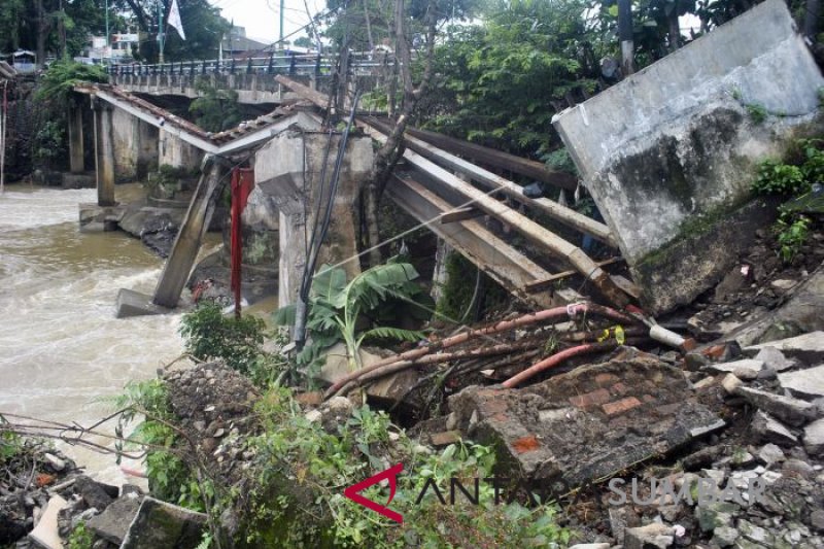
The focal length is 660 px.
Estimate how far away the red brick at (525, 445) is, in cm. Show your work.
Opposite edges: (512, 447), (537, 440)
Physical span: about 13.2 cm
Apparent span = sqrt((537 - 512)^2 + (447 - 440)^2) = 26 px
Depth = focal length * physical span / apparent span = 660 * 13.2 / 26 = 335.1 cm
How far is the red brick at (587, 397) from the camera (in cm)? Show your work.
Opposite edges: (571, 404), (610, 393)
Physical span: about 23.6 cm
Apparent span = sqrt((610 - 571)^2 + (404 - 393)^2) = 41 px
Depth = focal length * physical span / apparent span = 660 * 23.6 / 41 = 379.9 cm
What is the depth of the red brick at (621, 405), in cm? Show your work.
Opposite edges: (603, 411), (639, 400)
Physical span: about 22.0 cm
Apparent span = sqrt((639 - 603)^2 + (411 - 400)^2) = 38 px
Depth = focal length * physical span / apparent span = 660 * 22.0 / 38 = 382.1 cm
